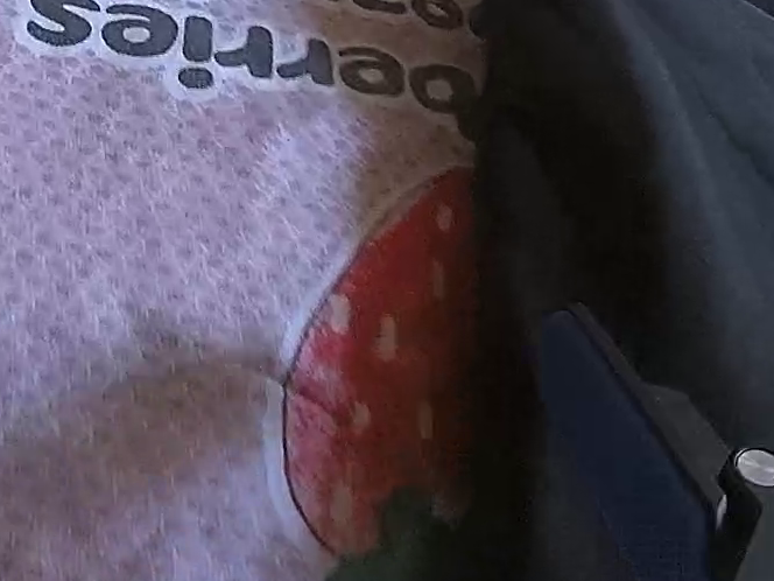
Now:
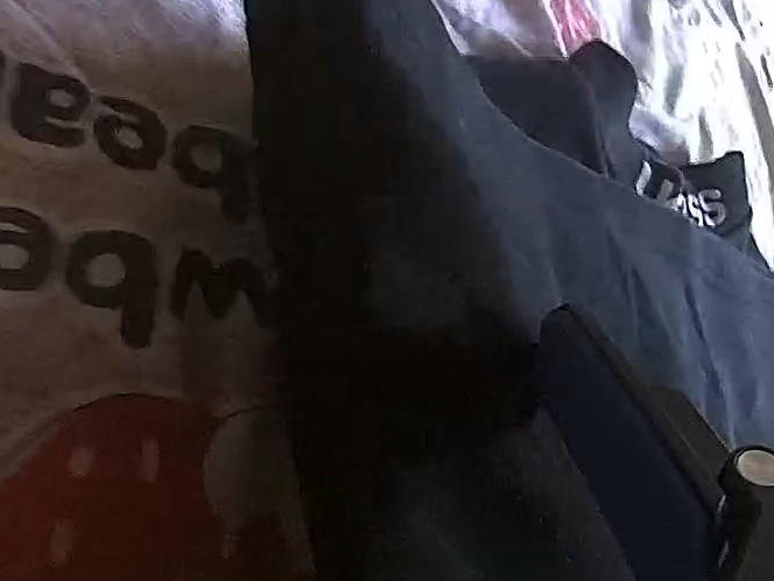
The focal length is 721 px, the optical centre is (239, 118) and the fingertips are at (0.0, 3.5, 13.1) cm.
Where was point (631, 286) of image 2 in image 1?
out of view
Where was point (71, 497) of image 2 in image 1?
[442, 243]
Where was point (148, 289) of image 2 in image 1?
[471, 103]
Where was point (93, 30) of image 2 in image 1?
out of view
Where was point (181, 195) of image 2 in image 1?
[480, 45]
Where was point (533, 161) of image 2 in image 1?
[725, 3]
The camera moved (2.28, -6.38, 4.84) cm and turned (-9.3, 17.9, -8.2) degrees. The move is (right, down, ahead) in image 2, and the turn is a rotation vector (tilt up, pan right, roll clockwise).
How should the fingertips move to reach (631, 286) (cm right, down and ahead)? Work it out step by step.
Same point in image 1: out of view, so can't triangulate
Depth: about 19.2 cm
Right of the camera: about 11.9 cm
Down from the camera: about 5.1 cm
Offset = (right, down, depth) - fingertips = (11.9, 5.1, 19.2) - (0.0, 3.5, 13.1) = (11.9, 1.6, 6.1) cm
Between the fingers? no
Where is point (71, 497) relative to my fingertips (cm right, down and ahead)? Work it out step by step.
Same point in image 1: (442, 243)
Lens distortion: too large to triangulate
Depth: about 11.4 cm
Right of the camera: about -3.0 cm
Down from the camera: about 6.8 cm
Offset = (right, down, depth) - fingertips = (-3.0, 6.8, 11.4) - (0.0, 3.5, 13.1) = (-3.0, 3.3, -1.7) cm
Between the fingers? no
